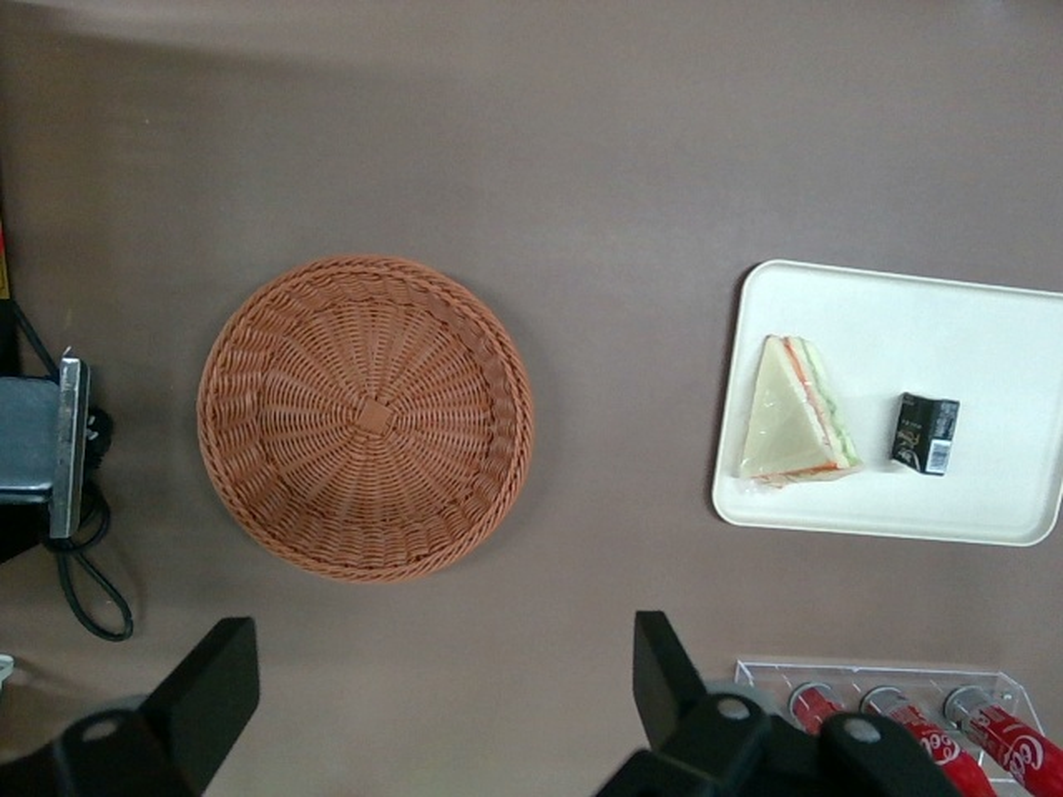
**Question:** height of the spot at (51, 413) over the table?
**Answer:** 4.5 cm

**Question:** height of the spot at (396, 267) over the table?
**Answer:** 4.5 cm

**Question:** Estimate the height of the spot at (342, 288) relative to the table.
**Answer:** 2.3 cm

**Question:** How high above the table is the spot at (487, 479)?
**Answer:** 3.1 cm

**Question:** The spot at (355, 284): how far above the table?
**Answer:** 2.5 cm

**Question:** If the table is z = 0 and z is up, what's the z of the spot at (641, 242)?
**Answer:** 0.0 cm

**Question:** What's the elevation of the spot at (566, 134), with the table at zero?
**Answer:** 0.0 cm

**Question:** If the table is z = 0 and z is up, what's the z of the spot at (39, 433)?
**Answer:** 4.9 cm

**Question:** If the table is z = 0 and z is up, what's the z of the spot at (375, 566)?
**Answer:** 5.3 cm

